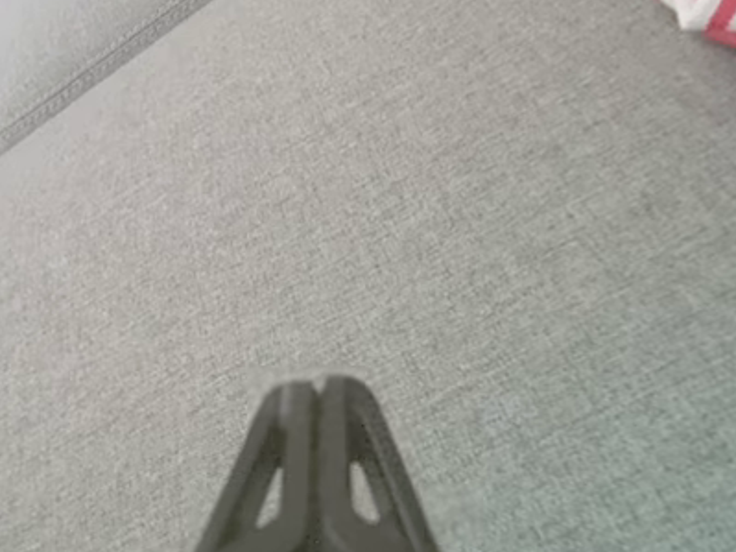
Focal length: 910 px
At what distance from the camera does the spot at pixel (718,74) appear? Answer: 20.9 centimeters
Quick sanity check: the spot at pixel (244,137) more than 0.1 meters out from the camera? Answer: yes
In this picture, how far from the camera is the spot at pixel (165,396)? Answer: 22.7 centimeters
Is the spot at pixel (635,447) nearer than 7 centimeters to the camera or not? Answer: no
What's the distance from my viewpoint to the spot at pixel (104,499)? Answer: 21.5 centimeters
